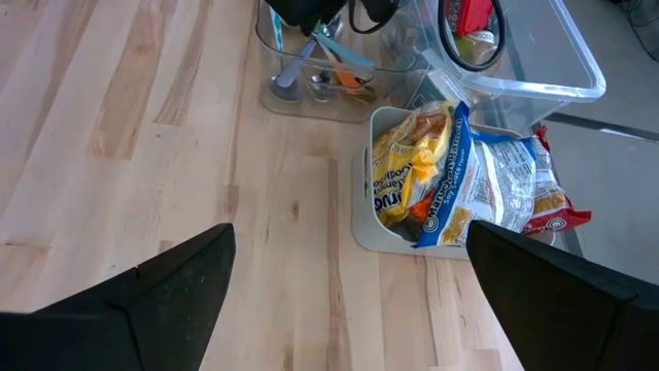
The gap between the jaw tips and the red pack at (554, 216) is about 0.29 metres.
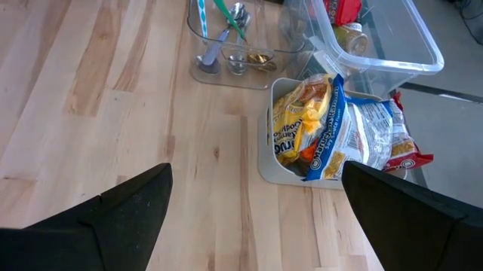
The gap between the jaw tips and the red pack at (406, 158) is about 0.29 metres.
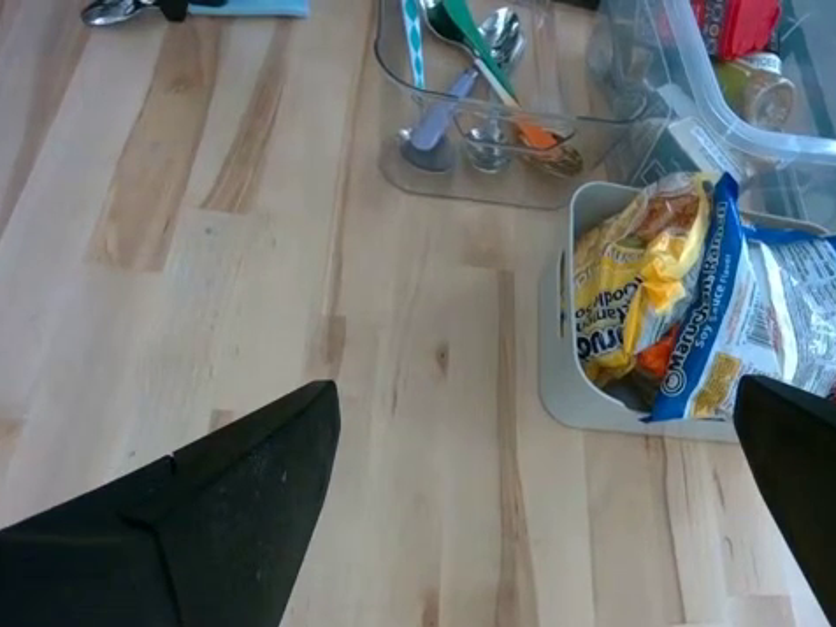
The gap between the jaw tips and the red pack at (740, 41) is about 0.40 metres.
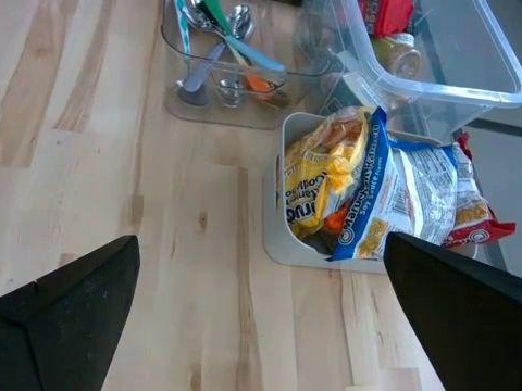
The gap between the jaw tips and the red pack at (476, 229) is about 0.29 metres.
